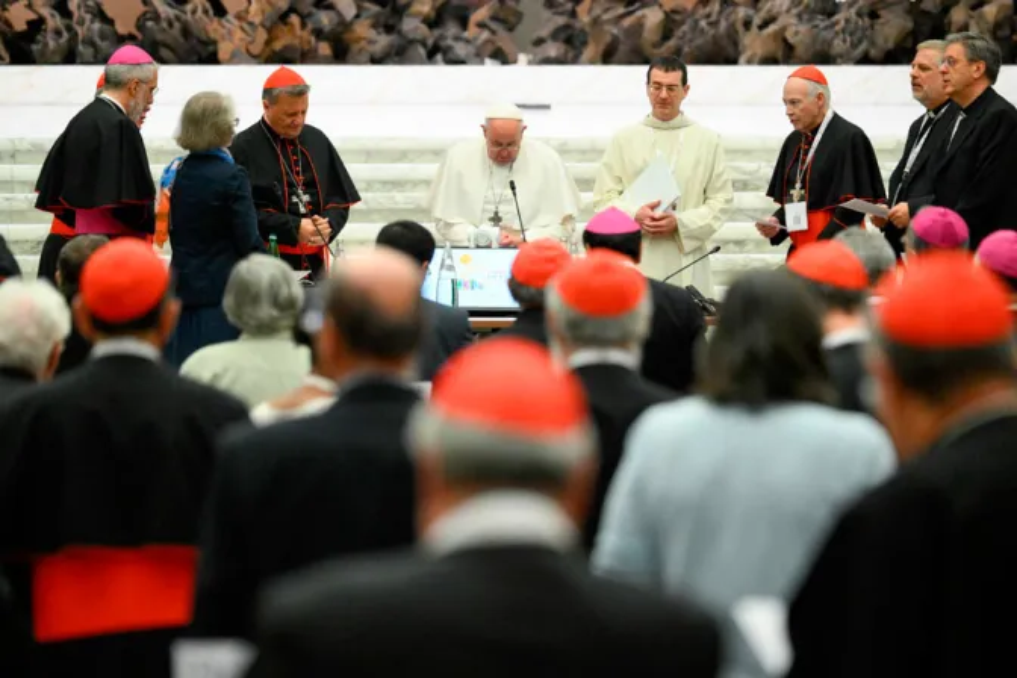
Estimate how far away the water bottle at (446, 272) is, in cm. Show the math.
Opposite edges: (443, 247), (454, 307)
Real size parallel to the image plane: about 27.6 cm
Size in the image = sqrt((454 - 443)^2 + (307 - 247)^2) = 61 px
Focal length: about 3880 px
Distance from the camera = focal length * real size / size in the image = 3880 * 27.6 / 61 = 1755.5 cm
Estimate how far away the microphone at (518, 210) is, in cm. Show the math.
Opposite edges: (510, 179), (524, 241)
Real size parallel to the image plane: about 32.0 cm
Size in the image = sqrt((524 - 510)^2 + (241 - 179)^2) = 64 px
Distance from the camera = focal length * real size / size in the image = 3880 * 32.0 / 64 = 1940.0 cm
